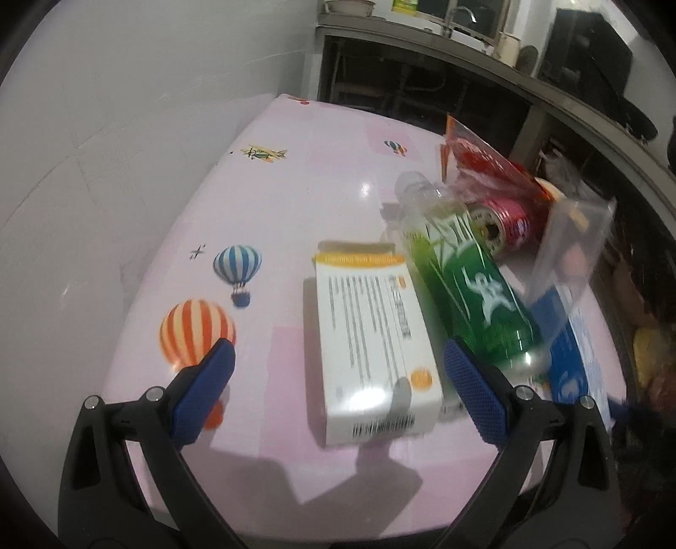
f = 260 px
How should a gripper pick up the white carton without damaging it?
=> Grip its sides gently, without crushing it.
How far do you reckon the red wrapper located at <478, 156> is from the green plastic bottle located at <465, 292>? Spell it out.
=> eighteen centimetres
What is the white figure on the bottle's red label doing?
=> The label is green, not red; the figure looks like it is leaping.
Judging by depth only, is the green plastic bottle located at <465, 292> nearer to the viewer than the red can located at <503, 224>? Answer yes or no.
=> yes
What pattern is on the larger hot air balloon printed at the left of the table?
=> It has vertical orange and white stripes.
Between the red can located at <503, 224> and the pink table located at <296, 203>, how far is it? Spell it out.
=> twenty-two centimetres
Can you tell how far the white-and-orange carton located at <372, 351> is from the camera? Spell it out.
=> fifteen centimetres
